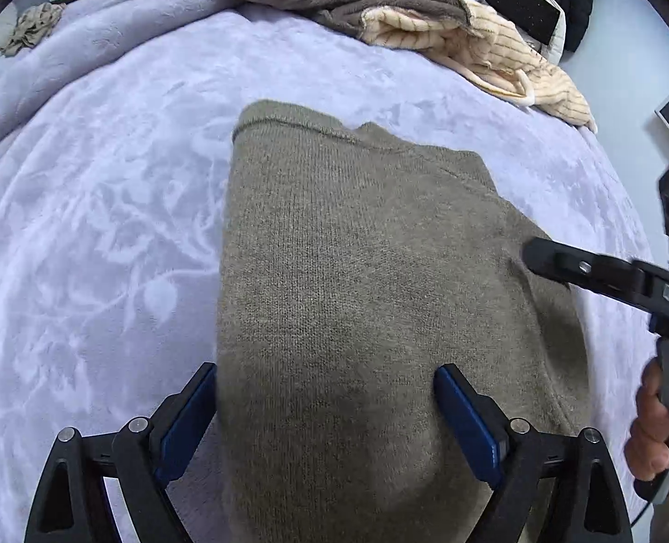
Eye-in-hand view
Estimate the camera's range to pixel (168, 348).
Close to 118 mm.

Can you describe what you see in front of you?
An olive-brown knit garment lies on a bed with a pale lavender, patterned plush cover, and my two black gripper fingers with blue pads are at the bottom of the view. More fabric items, including a cream striped one, are piled near the top edge. On the right, a person's hand is next to another black device that reaches toward the garment.

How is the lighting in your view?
The scene is brightly and fairly evenly lit, so the fabric textures are easy to see.

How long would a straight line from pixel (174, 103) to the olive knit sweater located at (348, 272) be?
The distance is about 187 mm.

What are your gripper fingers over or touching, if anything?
Possibly touching the olive-brown knit garment

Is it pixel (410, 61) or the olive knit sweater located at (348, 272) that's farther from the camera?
The more distant is pixel (410, 61).

